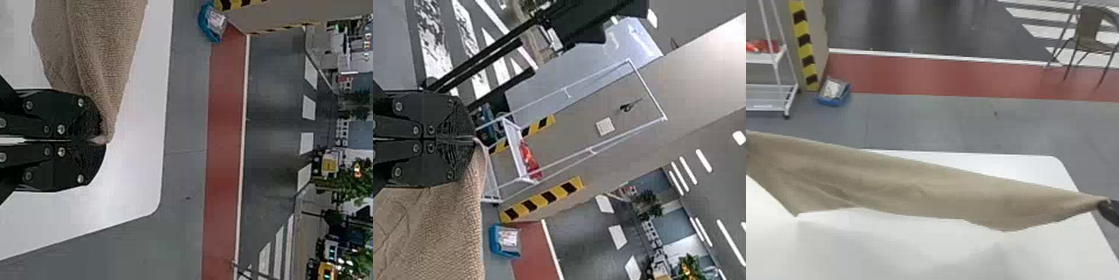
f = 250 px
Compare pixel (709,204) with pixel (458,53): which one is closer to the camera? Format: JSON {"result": "pixel (458,53)"}
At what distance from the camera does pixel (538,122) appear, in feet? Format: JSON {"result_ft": 7.6}
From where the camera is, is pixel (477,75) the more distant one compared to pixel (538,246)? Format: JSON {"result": true}
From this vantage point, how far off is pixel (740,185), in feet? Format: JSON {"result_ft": 14.2}
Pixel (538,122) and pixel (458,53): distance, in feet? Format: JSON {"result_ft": 5.2}
